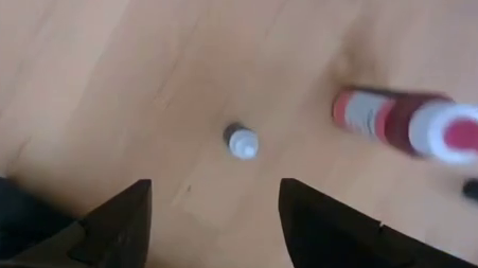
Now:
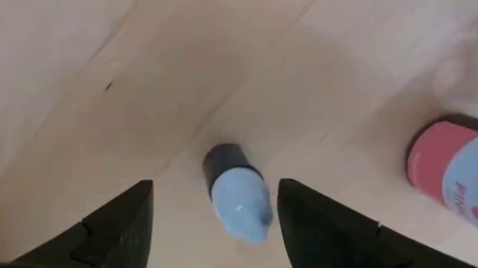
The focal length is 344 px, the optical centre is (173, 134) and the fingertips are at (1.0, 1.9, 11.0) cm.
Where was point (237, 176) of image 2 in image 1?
[241, 135]
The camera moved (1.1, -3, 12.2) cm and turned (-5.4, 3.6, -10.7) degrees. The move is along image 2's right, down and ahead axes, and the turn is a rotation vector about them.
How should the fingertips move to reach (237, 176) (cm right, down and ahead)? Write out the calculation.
In image 1: (241, 135)
Lens distortion: small
Corrected for the turn = (241, 135) rotated by (5.4, -3.6, 10.7) degrees = (221, 113)
Disparity in y = 113 - 176 = -63 px
Pixels from centre = 113 - 134 = -21 px
Depth = (focal length × move down - pixels from centre × move ahead) / disparity = (344 × (-3) - (-21) × 12.2) / (-63) = (-1032 - (-256.2)) / (-63) = -775.8 / (-63) = 12.3 cm
Right of the camera = (x - centre x) × depth / focal length = (237 - 173) × 12.3 / 344 = 2.3 cm
Down from the camera = (y - centre y) × depth / focal length = (176 - 134) × 12.3 / 344 = 1.5 cm
From the fingertips = (right, down, depth) - fingertips = (2.3, 1.5, 12.3) - (1.0, 1.9, 11.0) = (1.3, -0.4, 1.3) cm
Between the fingers? maybe
